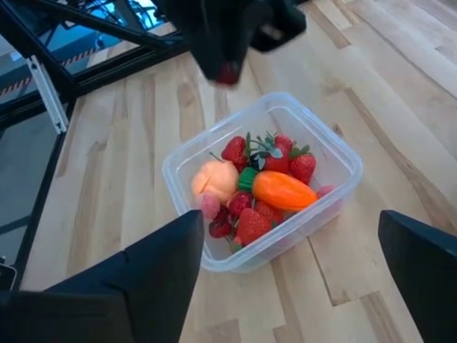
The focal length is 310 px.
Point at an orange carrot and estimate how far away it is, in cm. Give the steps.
Position in the image: (275, 187)
Endpoints: (272, 206), (283, 173)
Apparent span = √((283 − 272)² + (206 − 173)²) = 35 px
Physical span ≈ 3.6 cm
Distance from the camera = focal length × physical span ÷ apparent span = 310 × 3.6 ÷ 35 = 31.9 cm
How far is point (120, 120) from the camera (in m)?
0.55
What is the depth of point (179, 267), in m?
0.08
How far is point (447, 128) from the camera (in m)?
0.35
